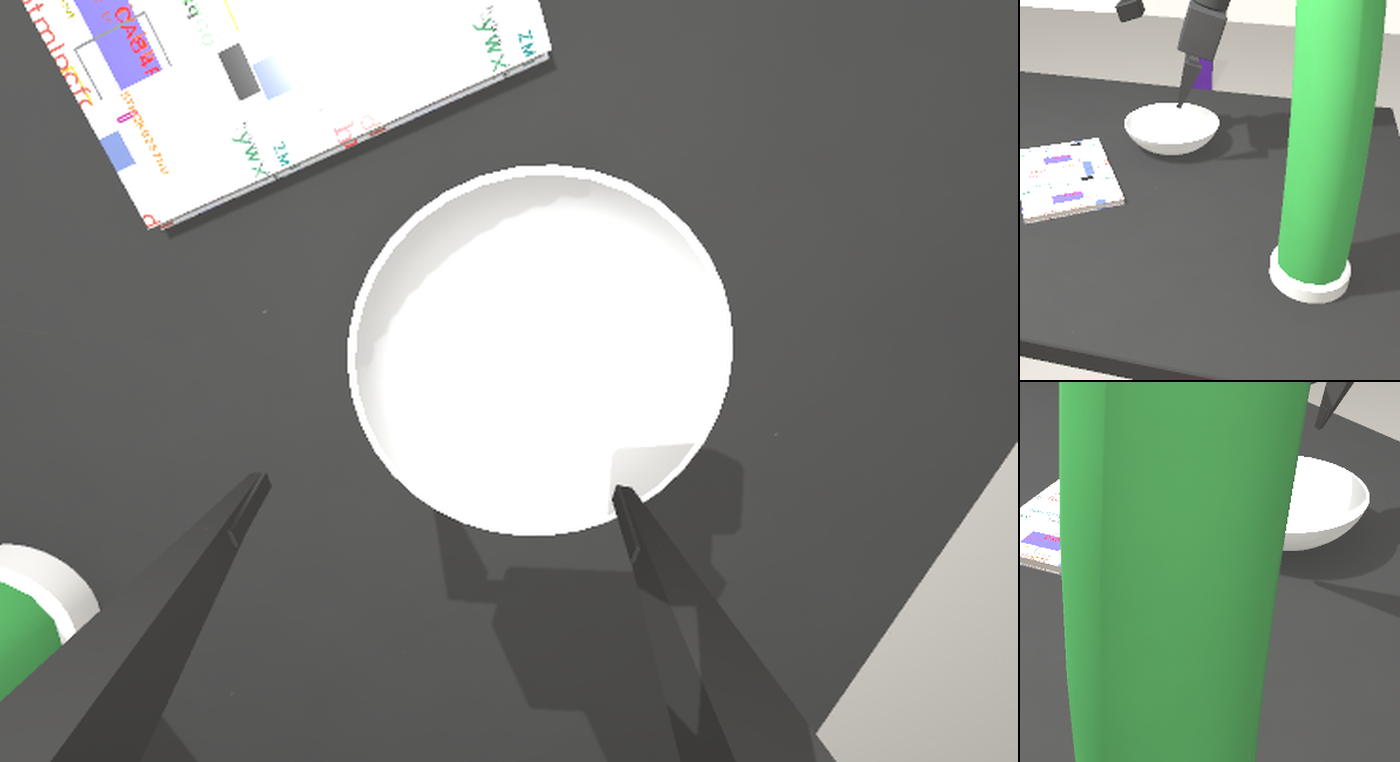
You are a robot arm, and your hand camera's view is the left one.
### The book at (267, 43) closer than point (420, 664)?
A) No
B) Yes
B

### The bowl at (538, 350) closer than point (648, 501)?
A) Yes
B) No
A

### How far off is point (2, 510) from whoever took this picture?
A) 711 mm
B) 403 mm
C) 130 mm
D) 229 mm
D

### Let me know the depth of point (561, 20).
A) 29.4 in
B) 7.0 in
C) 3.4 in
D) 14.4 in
B

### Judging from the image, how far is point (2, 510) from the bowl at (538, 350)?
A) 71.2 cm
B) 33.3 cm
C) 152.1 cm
B

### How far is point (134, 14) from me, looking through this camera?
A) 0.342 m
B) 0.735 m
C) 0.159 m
C

